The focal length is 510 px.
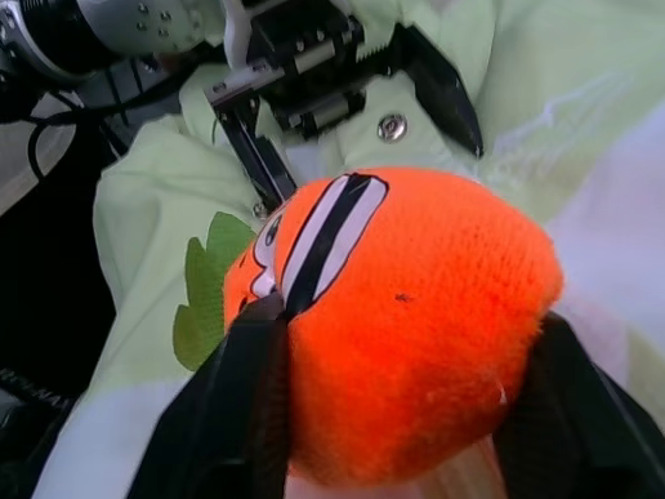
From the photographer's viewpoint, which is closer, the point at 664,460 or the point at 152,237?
the point at 664,460

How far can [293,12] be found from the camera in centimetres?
20.9

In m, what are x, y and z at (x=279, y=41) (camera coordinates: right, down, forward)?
(-0.021, -0.083, 0.205)

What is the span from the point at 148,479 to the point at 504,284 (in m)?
0.053

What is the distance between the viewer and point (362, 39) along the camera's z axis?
21.5 centimetres

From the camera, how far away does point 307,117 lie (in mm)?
231

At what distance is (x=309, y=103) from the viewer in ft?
0.758

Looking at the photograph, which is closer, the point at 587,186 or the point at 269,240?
the point at 269,240

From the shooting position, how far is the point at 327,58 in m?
0.215

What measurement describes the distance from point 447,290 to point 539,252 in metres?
0.020

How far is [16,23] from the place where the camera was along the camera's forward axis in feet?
0.954

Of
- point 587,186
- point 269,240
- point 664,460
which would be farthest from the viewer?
point 587,186

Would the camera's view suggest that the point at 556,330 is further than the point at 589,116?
No

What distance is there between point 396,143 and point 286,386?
157 millimetres

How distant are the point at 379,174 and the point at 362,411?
0.043 metres

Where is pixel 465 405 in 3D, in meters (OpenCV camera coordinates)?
(0.019, 0.023, 0.073)

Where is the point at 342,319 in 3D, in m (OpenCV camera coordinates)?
(0.001, 0.010, 0.077)

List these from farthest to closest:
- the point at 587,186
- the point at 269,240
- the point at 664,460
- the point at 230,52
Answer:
the point at 230,52 > the point at 587,186 > the point at 269,240 > the point at 664,460

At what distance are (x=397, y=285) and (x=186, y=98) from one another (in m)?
0.268

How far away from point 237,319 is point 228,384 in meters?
0.017

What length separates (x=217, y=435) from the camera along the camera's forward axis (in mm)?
63

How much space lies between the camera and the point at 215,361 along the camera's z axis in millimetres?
72

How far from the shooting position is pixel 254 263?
11.2cm
